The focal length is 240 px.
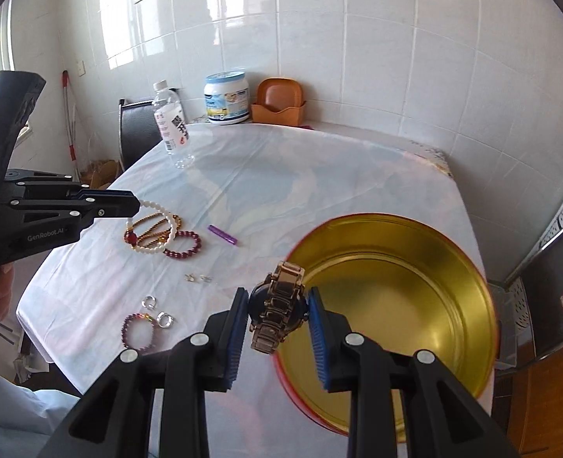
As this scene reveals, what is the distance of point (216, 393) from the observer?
218 mm

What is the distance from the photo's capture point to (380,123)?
0.660 m

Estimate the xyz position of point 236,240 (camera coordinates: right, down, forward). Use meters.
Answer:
(-0.072, 0.018, 0.375)

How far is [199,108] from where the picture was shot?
0.814 metres

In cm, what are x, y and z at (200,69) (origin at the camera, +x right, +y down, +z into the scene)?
(-28.9, -57.8, 68.9)

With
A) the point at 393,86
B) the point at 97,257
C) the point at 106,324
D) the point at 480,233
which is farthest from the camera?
the point at 480,233

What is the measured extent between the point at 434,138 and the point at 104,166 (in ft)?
4.483

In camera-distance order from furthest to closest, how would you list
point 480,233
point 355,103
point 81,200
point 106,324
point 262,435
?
1. point 480,233
2. point 355,103
3. point 106,324
4. point 262,435
5. point 81,200

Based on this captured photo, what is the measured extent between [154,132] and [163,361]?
103.8 centimetres

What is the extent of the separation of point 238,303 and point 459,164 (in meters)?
0.862

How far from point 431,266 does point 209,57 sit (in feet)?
2.880

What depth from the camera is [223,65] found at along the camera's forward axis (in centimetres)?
66.3

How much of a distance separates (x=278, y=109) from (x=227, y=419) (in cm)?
76.2

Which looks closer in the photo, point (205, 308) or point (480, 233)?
point (205, 308)

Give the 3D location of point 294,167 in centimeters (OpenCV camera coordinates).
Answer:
(2.9, -13.9, 52.4)

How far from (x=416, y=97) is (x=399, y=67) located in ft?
0.348

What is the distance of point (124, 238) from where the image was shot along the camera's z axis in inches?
14.95

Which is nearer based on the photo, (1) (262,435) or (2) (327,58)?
(1) (262,435)

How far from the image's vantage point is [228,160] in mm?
554

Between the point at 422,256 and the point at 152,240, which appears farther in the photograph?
the point at 152,240

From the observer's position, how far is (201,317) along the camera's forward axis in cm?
28.7

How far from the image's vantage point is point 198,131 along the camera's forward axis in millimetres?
685

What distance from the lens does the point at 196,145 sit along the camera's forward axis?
2.032ft
